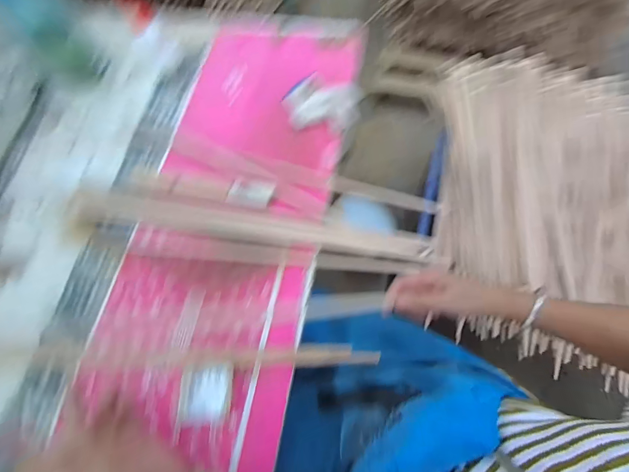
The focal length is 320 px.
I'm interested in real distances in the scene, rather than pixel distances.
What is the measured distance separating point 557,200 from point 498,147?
19.0cm

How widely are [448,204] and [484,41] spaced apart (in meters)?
0.954

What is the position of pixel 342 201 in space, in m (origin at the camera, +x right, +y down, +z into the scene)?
(0.053, -0.064, 0.608)

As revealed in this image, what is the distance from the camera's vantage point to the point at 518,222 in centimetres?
73.6

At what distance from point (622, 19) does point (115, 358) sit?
1.800 meters

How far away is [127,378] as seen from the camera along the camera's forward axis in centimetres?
53.1

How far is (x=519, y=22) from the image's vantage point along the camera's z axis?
4.031 ft

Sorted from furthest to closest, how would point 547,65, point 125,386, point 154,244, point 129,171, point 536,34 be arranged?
point 536,34 > point 547,65 > point 129,171 > point 154,244 > point 125,386

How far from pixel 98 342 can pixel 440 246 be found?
2.390ft

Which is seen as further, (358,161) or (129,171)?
(358,161)

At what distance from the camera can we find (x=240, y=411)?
49.8 centimetres

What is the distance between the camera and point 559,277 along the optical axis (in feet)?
2.282

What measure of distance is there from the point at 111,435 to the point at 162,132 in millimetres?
562

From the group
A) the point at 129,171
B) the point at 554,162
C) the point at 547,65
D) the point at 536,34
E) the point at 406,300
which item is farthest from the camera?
the point at 536,34

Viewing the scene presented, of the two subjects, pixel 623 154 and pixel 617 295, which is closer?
pixel 617 295

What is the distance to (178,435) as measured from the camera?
0.495 meters

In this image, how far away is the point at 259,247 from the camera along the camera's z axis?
58.1 cm

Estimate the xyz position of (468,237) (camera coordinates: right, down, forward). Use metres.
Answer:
(0.365, 0.004, 0.756)

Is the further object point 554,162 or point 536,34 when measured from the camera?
point 536,34

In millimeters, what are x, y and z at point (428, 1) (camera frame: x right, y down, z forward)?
(448, -920, 1258)

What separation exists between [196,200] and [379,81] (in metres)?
1.104

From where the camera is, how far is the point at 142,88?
714 mm

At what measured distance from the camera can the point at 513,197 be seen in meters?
0.766
